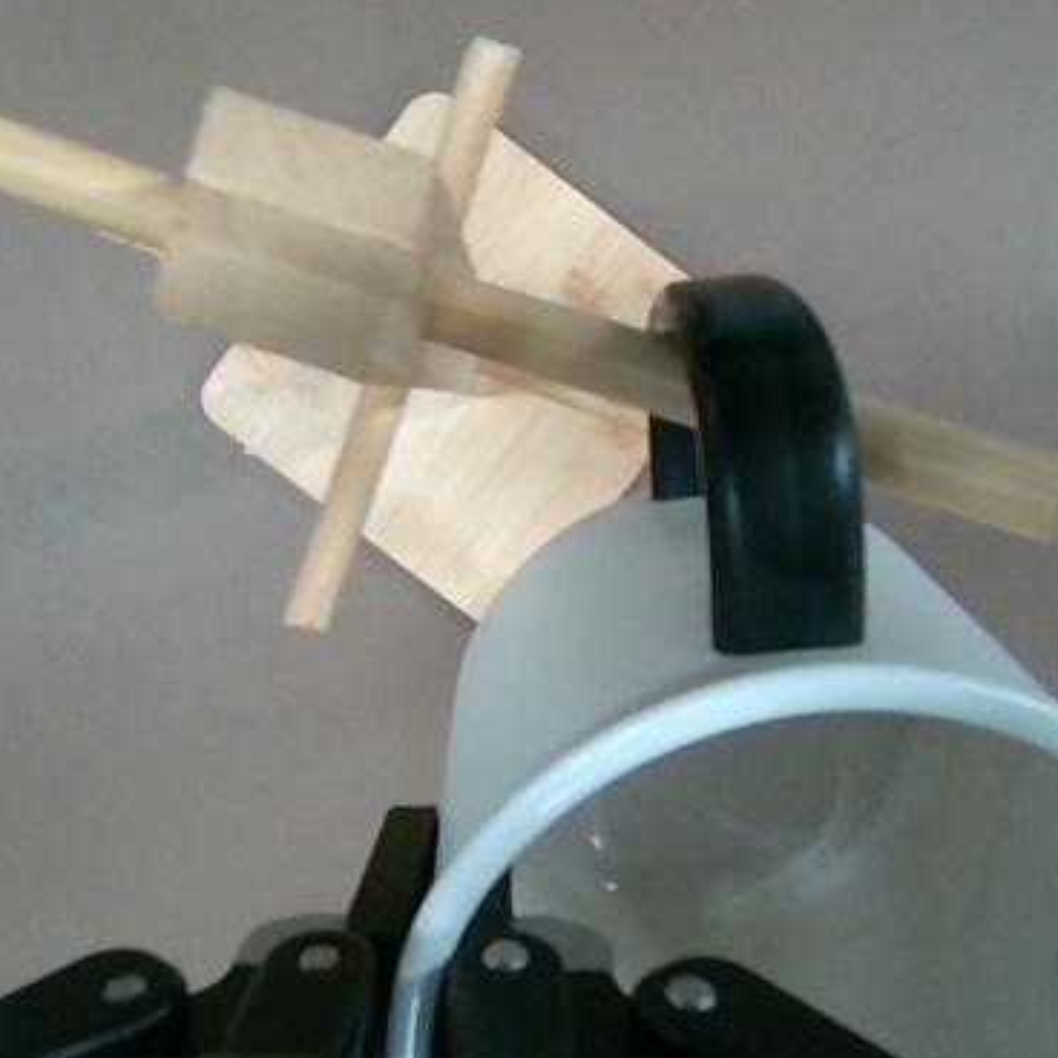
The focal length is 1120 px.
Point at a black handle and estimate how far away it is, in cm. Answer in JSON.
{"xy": [766, 455], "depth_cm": 11.5}
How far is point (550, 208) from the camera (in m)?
0.44
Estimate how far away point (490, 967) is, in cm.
11.8
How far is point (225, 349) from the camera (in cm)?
45.4
